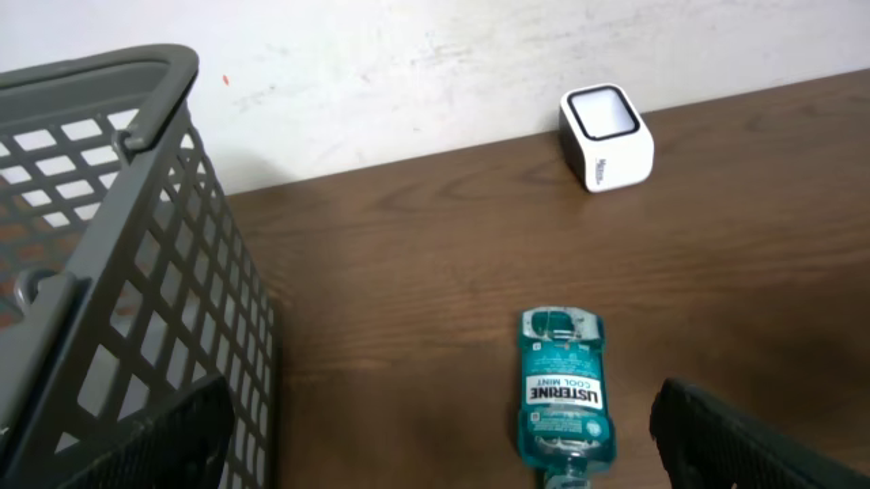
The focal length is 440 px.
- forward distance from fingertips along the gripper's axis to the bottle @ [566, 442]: 151 mm
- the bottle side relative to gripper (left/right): Right
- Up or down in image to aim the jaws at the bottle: Down
